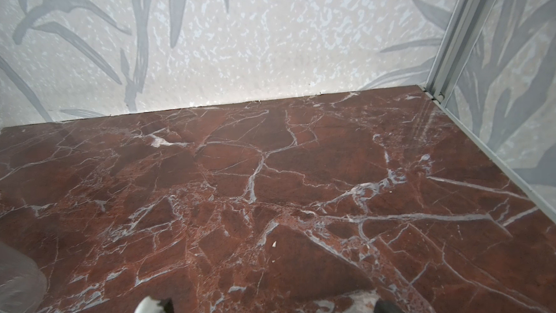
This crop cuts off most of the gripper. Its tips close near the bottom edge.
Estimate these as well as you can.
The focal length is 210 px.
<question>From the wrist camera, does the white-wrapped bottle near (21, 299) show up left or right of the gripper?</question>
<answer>left</answer>
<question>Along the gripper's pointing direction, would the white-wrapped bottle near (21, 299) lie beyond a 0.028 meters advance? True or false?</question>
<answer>true</answer>
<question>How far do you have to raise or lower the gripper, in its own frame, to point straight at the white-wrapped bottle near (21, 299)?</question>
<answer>0.084 meters down</answer>
